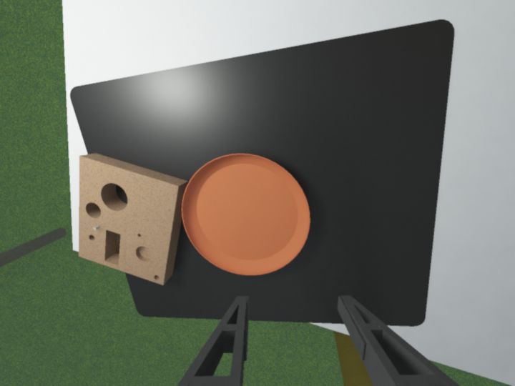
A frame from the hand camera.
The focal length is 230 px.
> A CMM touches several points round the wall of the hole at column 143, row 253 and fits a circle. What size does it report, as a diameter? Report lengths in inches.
about 1.1in
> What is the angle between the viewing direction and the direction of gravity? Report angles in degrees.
about 19 deg
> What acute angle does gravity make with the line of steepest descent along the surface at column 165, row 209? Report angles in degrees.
about 90 deg
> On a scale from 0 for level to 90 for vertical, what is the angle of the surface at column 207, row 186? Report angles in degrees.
about 0 deg
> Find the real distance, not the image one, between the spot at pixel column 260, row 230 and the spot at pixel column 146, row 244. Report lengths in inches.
about 7.4in
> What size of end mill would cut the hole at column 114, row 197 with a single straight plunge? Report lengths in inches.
about 1.8in
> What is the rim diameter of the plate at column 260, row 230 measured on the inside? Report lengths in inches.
about 7.7in
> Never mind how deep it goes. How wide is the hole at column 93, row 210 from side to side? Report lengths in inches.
about 1.1in
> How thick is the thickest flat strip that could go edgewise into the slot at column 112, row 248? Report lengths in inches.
about 1.1in
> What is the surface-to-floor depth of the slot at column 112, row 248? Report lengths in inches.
about 1.0in
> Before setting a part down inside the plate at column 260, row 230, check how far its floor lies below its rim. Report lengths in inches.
about 0.7in
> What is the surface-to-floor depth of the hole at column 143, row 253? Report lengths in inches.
about 0.3in
